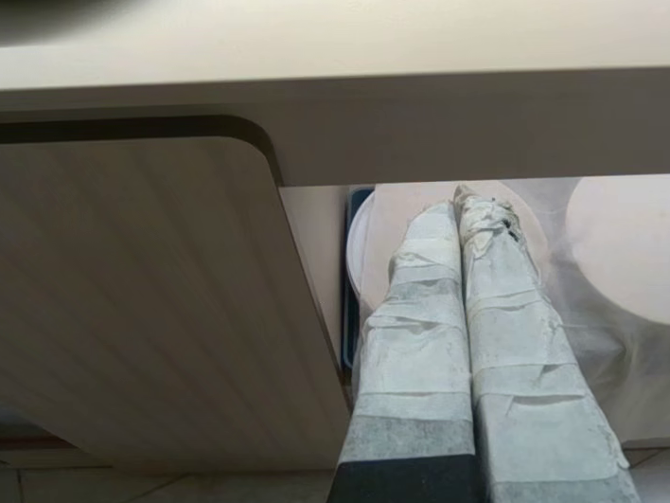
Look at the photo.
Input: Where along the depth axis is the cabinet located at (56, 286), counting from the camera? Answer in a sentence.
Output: Along the camera's viewing axis, the cabinet located at (56, 286) is 50.5 cm out.
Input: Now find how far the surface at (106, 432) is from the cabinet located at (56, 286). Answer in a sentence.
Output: The distance separating the cabinet located at (56, 286) and the surface at (106, 432) is roughly 42.1 cm.
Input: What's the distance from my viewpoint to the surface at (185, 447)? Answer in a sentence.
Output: Seen from the camera, the surface at (185, 447) lies at a depth of 92.2 cm.
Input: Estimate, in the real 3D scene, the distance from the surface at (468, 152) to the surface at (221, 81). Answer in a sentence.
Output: The surface at (468, 152) and the surface at (221, 81) sit about 14.8 cm from each other.
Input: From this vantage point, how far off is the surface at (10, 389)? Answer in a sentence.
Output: The range from the camera to the surface at (10, 389) is 71.8 cm.
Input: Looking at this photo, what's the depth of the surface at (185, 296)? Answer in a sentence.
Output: Looking through the camera, the surface at (185, 296) is about 51.5 cm away.
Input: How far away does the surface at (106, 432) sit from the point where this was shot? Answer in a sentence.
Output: From the look of it, the surface at (106, 432) is 85.4 cm from the camera.
